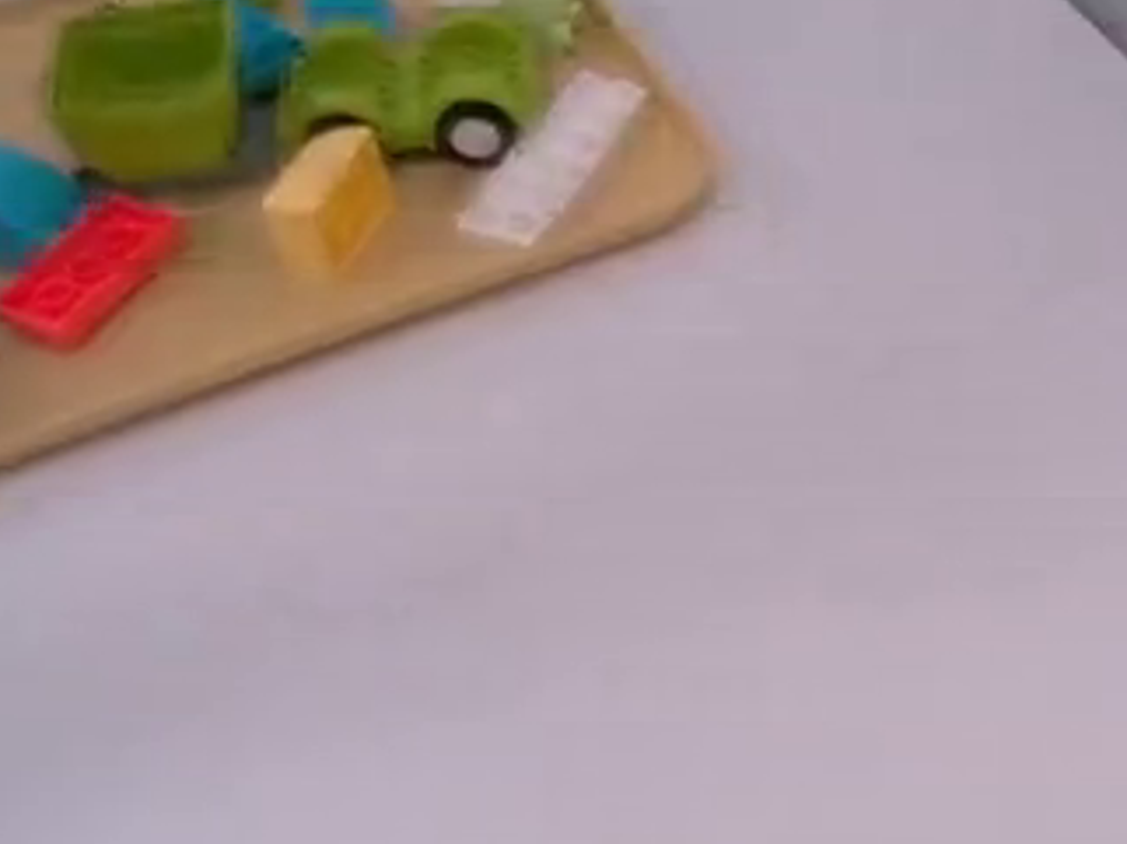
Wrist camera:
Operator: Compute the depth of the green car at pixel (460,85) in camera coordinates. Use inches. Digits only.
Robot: 19.8
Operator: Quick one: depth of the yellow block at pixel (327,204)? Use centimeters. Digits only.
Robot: 46.7
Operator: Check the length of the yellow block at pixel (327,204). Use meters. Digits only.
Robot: 0.051
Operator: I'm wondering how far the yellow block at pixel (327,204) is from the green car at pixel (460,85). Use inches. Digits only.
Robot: 3.0
